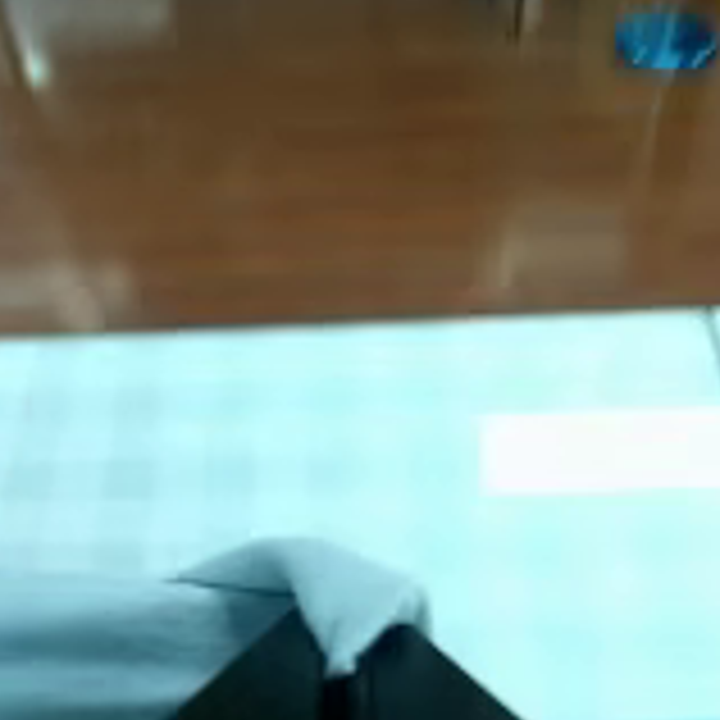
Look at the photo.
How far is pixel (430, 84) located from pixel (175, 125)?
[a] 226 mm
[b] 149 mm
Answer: a
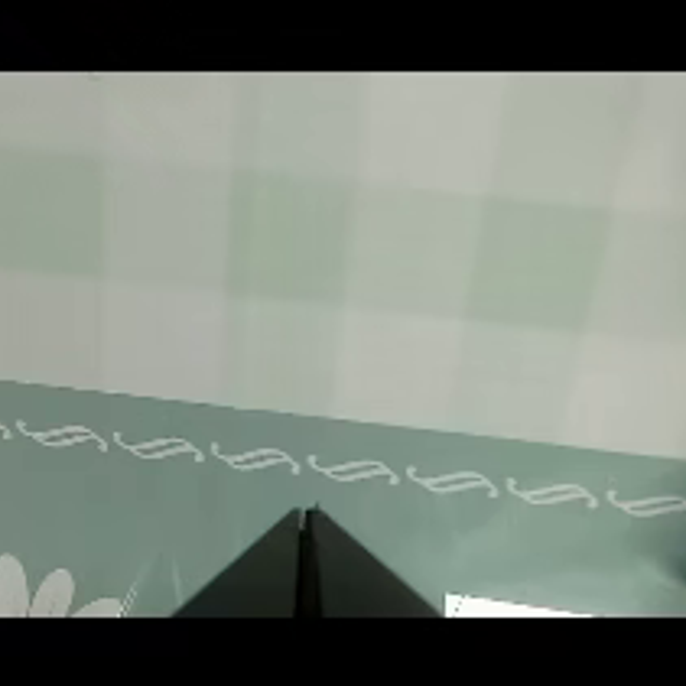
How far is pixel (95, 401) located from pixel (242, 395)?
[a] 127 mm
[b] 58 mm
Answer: b
